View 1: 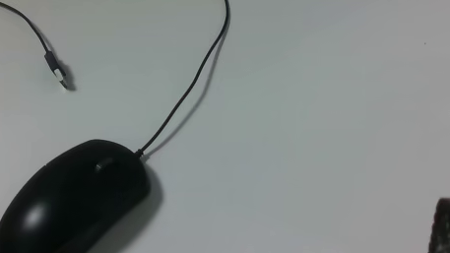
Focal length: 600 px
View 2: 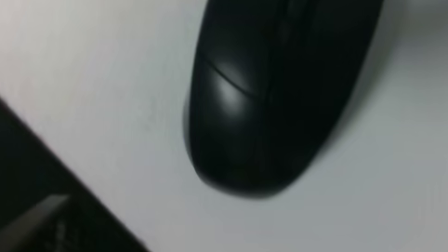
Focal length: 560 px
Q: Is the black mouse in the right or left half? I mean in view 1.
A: left
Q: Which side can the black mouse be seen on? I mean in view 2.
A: right
